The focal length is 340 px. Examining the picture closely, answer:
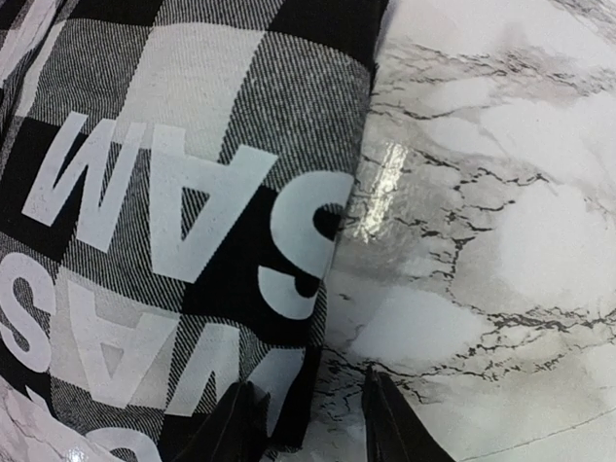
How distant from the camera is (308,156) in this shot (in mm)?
84

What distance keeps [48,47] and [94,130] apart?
4.5cm

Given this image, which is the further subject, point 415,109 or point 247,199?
point 415,109

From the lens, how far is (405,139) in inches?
4.12

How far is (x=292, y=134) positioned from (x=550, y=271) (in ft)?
0.31

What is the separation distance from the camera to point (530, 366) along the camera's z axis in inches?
3.56

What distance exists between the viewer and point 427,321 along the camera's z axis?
0.10 m

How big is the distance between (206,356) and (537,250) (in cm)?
10.8

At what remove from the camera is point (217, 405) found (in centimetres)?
7.5

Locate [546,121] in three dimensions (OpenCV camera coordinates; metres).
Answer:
(0.089, -0.040, 0.098)

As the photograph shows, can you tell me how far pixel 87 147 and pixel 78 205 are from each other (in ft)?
0.06

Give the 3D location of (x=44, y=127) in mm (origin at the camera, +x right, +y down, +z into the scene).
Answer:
(-84, -33, 80)

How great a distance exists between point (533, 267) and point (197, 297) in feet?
0.34

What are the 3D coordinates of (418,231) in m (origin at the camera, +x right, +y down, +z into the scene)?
(0.035, 0.000, 0.101)

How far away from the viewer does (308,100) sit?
0.08 metres

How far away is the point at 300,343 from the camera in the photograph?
9.0cm

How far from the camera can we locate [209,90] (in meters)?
0.08

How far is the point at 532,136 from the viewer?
9.9 cm

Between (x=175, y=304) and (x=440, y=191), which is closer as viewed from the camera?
(x=175, y=304)

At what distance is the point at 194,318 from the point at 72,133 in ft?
0.22
